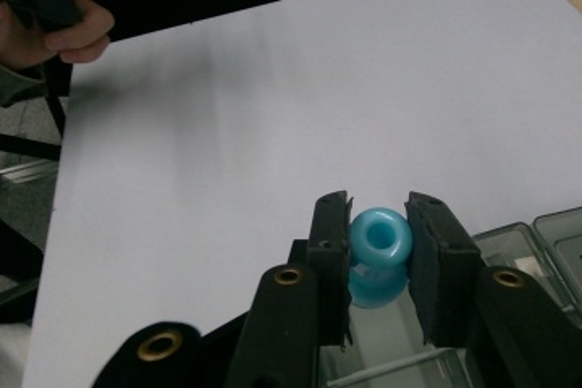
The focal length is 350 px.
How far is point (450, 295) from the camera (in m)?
0.07
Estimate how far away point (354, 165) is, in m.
0.28
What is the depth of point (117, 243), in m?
0.26
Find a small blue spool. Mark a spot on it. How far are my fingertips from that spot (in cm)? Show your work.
Where the fingertips would meet: at (369, 221), depth ≈ 11.2 cm
Small blue spool: at (379, 228), depth ≈ 9.7 cm
Forward = object depth − fingertip depth = 9.7 − 11.2 = -1.5 cm
Right of the fingertips ≈ 0.1 cm
Down from the fingertips ≈ 0.1 cm
Total distance = √(forward² + right² + down²) = √((-1.5)² + 0.1² + 0.1²) = 1.5 cm
